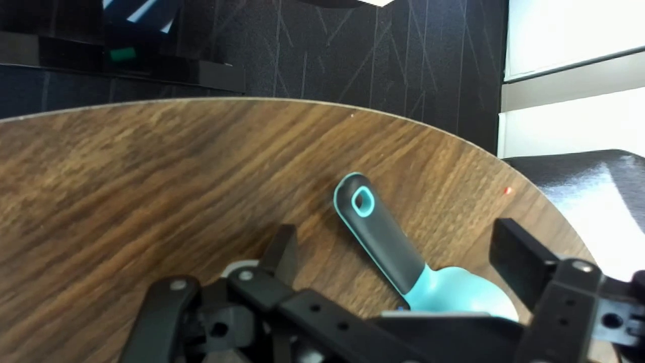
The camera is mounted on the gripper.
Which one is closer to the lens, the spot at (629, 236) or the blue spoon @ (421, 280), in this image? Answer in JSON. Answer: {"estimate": "blue spoon @ (421, 280)"}
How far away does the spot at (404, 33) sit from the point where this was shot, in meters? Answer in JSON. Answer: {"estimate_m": 1.58}
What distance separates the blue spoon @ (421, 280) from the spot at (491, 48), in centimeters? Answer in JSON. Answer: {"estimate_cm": 200}
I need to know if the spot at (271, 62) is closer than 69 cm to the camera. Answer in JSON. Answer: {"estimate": false}
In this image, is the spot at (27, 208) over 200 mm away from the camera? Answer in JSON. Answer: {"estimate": false}
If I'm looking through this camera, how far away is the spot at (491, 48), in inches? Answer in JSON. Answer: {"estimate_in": 74}
